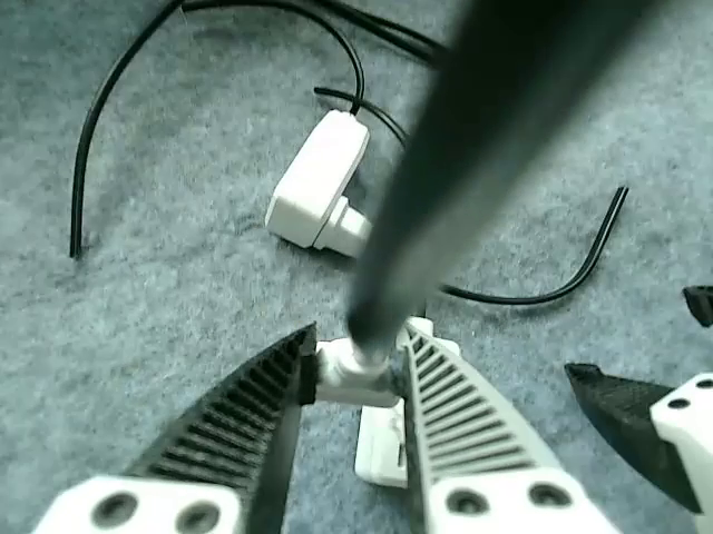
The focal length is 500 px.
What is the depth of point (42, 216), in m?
0.186
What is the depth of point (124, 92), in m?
0.215
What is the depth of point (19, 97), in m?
0.206
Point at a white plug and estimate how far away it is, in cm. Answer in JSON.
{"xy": [310, 214], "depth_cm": 17.4}
